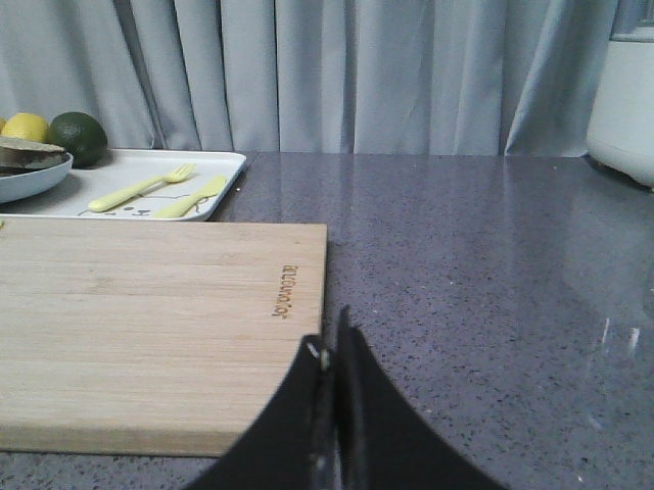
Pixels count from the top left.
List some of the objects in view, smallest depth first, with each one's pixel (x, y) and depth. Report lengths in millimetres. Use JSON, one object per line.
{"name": "wooden cutting board", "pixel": [141, 337], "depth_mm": 272}
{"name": "white bowl", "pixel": [35, 187], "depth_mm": 489}
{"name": "white tray", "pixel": [69, 198], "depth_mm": 532}
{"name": "yellow knife", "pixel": [216, 186], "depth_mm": 574}
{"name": "white cylindrical container", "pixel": [620, 132], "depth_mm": 594}
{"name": "yellow fork", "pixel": [180, 174], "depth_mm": 601}
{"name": "yellow lemon", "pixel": [31, 127], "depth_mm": 643}
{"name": "gray curtain", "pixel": [420, 77], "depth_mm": 725}

